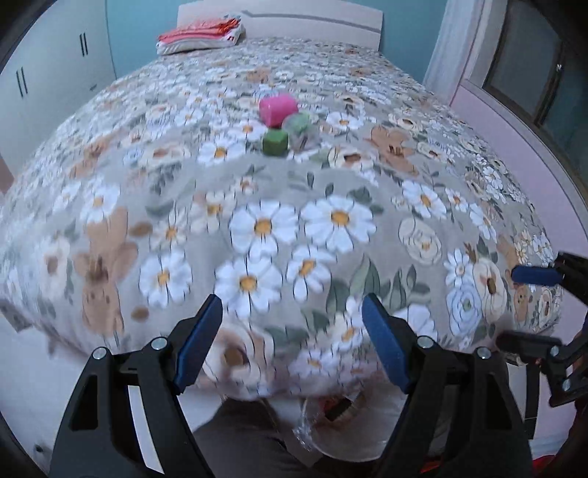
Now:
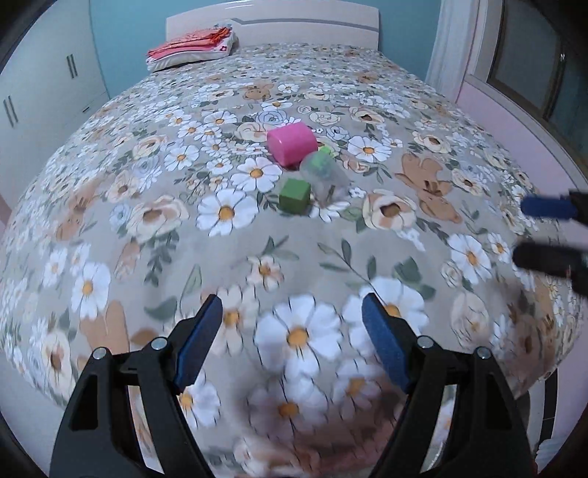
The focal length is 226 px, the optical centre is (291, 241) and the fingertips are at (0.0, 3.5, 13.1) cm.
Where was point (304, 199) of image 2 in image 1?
[282, 144]
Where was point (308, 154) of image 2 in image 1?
[289, 115]
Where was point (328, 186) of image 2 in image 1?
[301, 138]
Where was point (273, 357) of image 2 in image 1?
[241, 239]
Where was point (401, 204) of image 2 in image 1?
[361, 155]
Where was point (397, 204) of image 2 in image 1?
[358, 154]
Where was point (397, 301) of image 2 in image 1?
[347, 211]
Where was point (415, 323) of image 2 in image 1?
[364, 229]
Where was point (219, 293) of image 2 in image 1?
[208, 195]
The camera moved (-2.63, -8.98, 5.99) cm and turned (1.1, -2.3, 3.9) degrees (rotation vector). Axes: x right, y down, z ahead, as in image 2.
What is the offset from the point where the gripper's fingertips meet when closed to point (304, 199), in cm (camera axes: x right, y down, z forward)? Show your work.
Same point in image 1: (282, 144)
Lens distortion: too large to triangulate
Estimated depth ≈ 25.6 cm
Right of the camera = (x - centre x) * depth / focal length = (304 - 291) * 25.6 / 226 = 1.5 cm
Down from the camera = (y - centre y) * depth / focal length = (199 - 241) * 25.6 / 226 = -4.8 cm
Offset = (right, down, depth) - fingertips = (1.5, -4.8, 25.6) - (0.0, 3.5, 13.1) = (1.5, -8.3, 12.5) cm
Between the fingers? no
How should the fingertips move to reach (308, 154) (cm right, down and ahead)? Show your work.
Same point in image 1: (289, 115)
Lens distortion: too large to triangulate
Estimated depth ≈ 30.4 cm
Right of the camera ≈ 2.3 cm
Down from the camera ≈ -12.3 cm
Offset = (right, down, depth) - fingertips = (2.3, -12.3, 30.4) - (0.0, 3.5, 13.1) = (2.3, -15.8, 17.3) cm
Between the fingers? no
